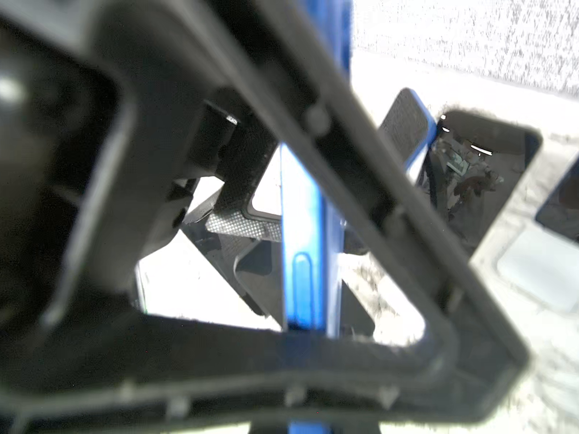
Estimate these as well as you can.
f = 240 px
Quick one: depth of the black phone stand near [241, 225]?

Approx. 10.5 cm

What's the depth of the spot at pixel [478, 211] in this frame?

Approx. 19.6 cm

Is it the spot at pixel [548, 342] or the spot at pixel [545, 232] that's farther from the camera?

The spot at pixel [545, 232]

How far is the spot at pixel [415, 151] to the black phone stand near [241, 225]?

Approx. 17.6 cm

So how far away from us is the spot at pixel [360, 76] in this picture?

Approx. 56.5 cm

